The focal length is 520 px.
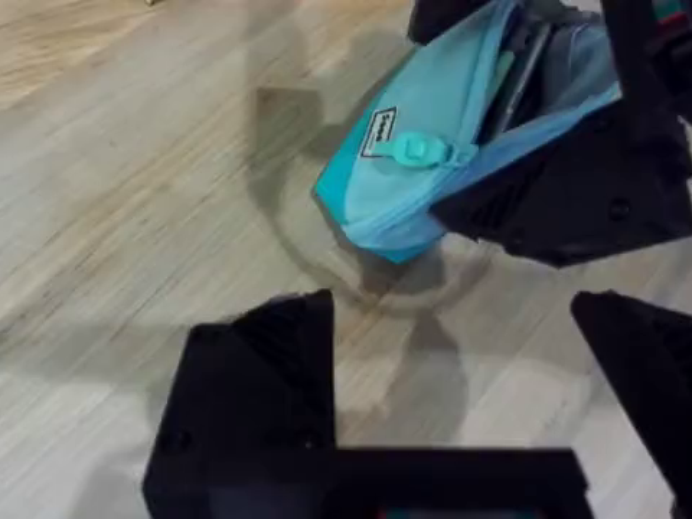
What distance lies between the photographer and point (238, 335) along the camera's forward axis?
5.17 inches

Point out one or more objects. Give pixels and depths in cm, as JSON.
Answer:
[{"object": "bag", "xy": [420, 173], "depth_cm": 27.0}]

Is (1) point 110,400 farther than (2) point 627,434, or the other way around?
(2) point 627,434

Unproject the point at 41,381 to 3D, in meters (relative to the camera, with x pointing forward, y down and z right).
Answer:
(0.268, 0.063, -0.158)

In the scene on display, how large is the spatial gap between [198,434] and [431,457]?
0.155ft

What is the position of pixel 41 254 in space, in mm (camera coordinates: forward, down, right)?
(281, -3, -165)

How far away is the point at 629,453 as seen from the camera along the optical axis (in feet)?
1.192

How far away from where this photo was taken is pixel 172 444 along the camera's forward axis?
0.340 feet

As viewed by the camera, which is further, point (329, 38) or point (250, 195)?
point (329, 38)

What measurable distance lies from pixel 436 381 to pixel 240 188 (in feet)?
0.565

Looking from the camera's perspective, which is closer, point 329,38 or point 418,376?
point 418,376

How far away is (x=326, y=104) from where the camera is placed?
1.154ft

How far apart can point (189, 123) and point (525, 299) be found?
25.0 cm

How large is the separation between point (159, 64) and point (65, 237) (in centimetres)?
12.1

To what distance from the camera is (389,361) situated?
32.6 centimetres

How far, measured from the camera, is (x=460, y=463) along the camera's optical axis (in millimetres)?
86

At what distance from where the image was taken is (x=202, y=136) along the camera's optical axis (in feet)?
1.055

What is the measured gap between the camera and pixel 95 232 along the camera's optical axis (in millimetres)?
292
